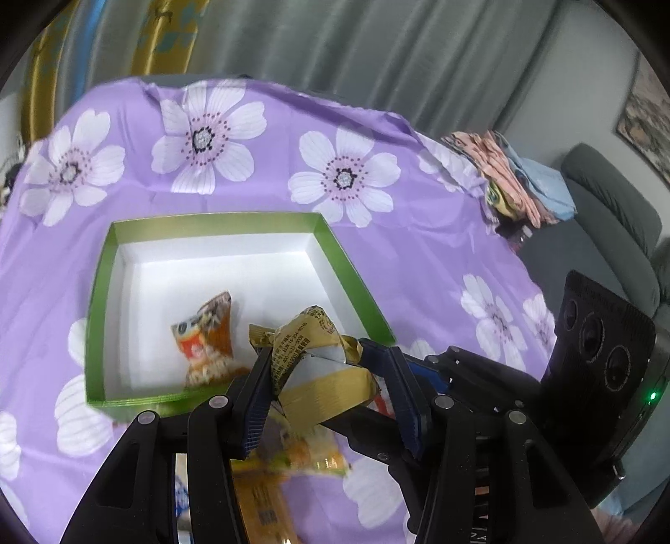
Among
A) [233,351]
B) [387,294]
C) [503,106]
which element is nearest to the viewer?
[233,351]

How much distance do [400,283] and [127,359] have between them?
39.1 cm

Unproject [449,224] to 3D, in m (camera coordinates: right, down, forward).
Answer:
(0.286, -0.151, 0.574)

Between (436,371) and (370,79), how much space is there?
1034mm

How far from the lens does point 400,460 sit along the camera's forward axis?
0.260ft

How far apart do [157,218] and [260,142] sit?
0.904 ft

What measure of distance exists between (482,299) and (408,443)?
1.680 ft

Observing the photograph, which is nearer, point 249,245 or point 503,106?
point 249,245

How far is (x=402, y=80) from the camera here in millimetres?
772

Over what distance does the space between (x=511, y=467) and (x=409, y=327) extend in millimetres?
319

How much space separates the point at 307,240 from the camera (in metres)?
0.36

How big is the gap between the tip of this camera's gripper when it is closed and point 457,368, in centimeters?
7.3

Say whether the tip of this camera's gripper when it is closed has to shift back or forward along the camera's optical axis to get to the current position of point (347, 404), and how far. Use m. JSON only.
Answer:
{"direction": "back", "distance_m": 0.036}

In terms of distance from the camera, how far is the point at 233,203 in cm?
42.3

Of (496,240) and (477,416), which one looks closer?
(477,416)

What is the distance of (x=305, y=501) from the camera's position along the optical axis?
0.556 ft

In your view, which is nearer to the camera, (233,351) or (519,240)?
(233,351)

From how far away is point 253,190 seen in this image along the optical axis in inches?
18.20

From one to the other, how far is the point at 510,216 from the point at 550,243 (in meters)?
0.17

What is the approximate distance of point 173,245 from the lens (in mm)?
269

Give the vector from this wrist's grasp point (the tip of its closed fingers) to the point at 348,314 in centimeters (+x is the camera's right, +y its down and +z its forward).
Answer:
(1.8, -0.2, 17.2)

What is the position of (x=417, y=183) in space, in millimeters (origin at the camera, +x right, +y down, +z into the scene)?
(195, -236, 541)

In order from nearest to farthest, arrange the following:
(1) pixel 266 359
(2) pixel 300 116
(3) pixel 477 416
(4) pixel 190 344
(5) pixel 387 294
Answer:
1. (3) pixel 477 416
2. (1) pixel 266 359
3. (4) pixel 190 344
4. (5) pixel 387 294
5. (2) pixel 300 116

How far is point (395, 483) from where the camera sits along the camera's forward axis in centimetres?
20.0

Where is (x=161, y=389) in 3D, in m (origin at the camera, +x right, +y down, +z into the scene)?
(-0.162, 0.098, 0.190)

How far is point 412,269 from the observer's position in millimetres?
446

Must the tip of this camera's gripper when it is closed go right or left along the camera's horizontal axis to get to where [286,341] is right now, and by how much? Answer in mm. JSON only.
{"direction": "left", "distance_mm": 20}
